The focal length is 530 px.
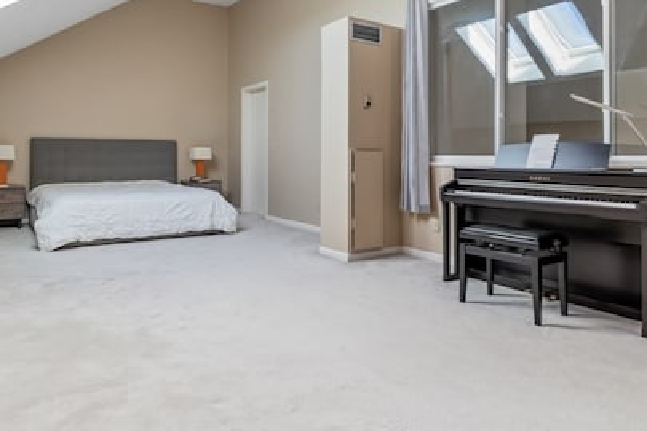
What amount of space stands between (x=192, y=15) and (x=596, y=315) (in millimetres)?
6769

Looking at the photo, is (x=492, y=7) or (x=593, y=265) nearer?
(x=593, y=265)

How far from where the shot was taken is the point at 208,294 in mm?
3409

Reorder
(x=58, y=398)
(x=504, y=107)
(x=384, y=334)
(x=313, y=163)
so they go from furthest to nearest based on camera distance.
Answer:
(x=313, y=163) > (x=504, y=107) > (x=384, y=334) > (x=58, y=398)

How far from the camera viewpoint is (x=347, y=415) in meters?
1.86

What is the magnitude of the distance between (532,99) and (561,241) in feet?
4.45

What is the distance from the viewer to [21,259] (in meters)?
4.40

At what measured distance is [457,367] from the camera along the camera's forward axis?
90.3 inches

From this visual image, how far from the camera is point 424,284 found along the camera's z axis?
374cm

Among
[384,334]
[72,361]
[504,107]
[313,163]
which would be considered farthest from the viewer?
[313,163]

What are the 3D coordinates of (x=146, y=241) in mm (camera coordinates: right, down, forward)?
(-1784, 258, 5318)

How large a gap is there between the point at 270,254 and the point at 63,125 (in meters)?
4.00

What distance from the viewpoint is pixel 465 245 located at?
130 inches

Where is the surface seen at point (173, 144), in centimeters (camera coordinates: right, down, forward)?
(-219, -104, 764)

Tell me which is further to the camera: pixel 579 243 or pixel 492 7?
pixel 492 7

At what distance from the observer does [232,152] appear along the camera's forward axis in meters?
8.04

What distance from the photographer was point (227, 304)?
10.5 feet

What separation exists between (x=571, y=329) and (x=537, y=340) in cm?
30

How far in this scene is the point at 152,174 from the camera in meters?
7.47

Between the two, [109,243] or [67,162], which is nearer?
[109,243]

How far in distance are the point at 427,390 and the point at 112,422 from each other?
3.70 feet

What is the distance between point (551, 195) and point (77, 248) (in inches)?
160

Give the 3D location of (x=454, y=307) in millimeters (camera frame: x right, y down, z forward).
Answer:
(771, 536, 3211)
